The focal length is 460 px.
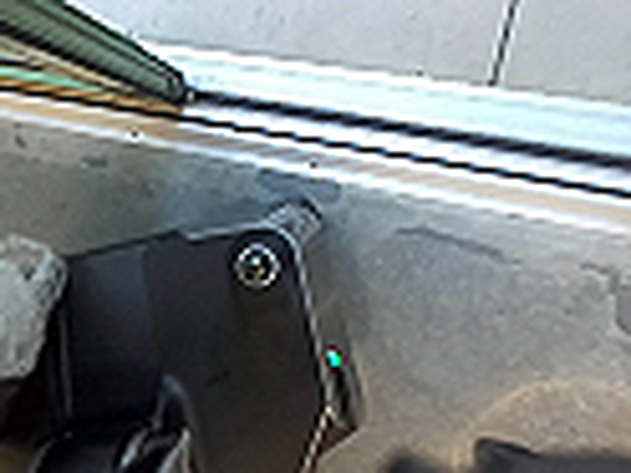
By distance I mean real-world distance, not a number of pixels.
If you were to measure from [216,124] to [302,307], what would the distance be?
43.2 centimetres

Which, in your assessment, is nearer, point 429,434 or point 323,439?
point 323,439

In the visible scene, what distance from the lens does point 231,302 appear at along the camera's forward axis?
609 millimetres

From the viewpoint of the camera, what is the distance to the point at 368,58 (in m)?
0.804

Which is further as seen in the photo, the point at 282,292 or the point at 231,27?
the point at 231,27

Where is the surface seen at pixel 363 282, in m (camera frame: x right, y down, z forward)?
(0.088, 0.085, 0.860)

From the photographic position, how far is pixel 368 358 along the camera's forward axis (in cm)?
86.9

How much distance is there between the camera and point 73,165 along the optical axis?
3.086 ft

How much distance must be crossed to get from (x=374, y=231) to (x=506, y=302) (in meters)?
0.258

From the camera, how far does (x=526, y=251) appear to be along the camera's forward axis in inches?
32.19

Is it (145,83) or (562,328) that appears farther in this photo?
(562,328)

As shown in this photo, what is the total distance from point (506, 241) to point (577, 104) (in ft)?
0.777

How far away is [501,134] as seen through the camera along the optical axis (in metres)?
0.757

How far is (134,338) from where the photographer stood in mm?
674

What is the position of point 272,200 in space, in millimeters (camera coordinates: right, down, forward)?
(-82, -67, 853)

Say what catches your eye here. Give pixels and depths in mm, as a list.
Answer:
- metal threshold (409, 144): 789 mm

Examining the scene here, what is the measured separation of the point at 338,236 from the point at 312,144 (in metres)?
0.173

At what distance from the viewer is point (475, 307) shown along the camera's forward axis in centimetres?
83.8
